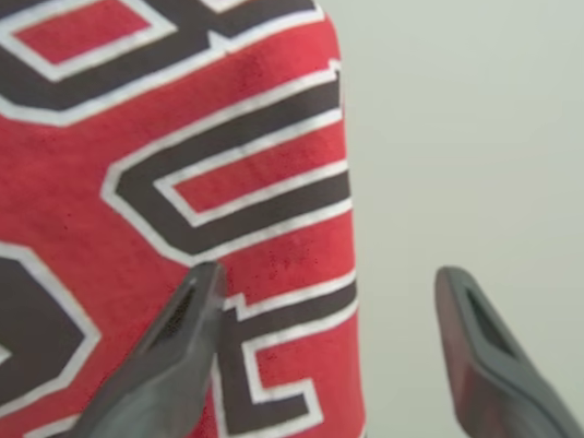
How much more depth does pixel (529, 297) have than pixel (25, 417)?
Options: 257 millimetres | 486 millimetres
486 millimetres
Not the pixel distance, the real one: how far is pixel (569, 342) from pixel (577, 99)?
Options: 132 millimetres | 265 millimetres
265 millimetres
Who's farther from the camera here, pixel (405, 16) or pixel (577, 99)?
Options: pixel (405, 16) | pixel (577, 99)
pixel (405, 16)
